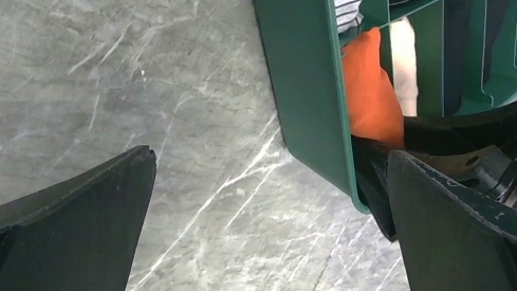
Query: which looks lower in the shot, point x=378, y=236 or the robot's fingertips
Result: point x=378, y=236
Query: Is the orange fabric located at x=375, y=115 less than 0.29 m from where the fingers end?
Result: yes
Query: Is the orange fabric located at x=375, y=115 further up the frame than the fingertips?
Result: yes
